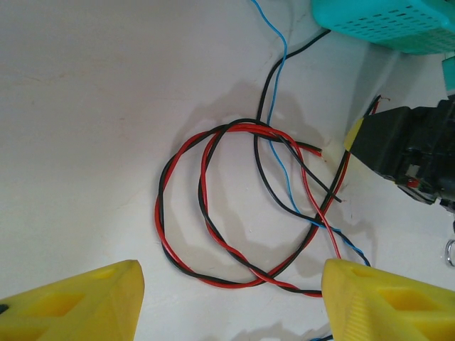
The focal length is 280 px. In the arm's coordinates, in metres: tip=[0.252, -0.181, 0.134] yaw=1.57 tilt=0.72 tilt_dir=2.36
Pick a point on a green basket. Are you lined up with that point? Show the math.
Green basket: at (409, 26)
Where the gripper would land if lowered vertically: (144, 226)
Gap right in the picture: about 0.209 m
Gap up in the picture: about 0.162 m
Picture right, in the arm's axes = (cos(yaw), sin(yaw)) = (cos(1.57), sin(1.57)) = (0.001, 1.000)
Picture up, in the arm's axes = (-sin(yaw), cos(yaw)) = (-1.000, 0.001)
Move = gap right * picture right + gap up * picture up = 0.209 * (0.001, 1.000) + 0.162 * (-1.000, 0.001) = (-0.162, 0.209) m
New position = tip + move = (0.252, -0.181) + (-0.162, 0.209) = (0.090, 0.028) m
Length of the move = sqrt((-0.162)^2 + 0.209^2) = 0.264 m
Lined up (within 0.02 m)? 0.264 >= 0.02, so no
